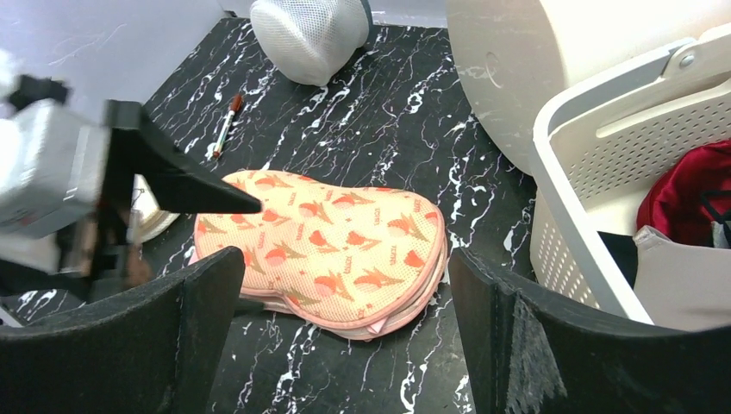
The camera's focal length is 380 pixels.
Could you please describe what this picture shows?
A folded peach cloth item with an orange print lies on a black marble-patterned surface, with a white mesh item, a slim red-and-white stick-like object and a white basket around it, and dark gripper parts in the foreground.
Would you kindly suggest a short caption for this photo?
Patterned fabric on black marble
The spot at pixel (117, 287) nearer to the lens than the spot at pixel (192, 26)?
yes
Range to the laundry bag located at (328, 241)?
about 0.429 m
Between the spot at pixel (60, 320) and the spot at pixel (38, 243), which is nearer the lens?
the spot at pixel (60, 320)
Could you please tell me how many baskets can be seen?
One basket
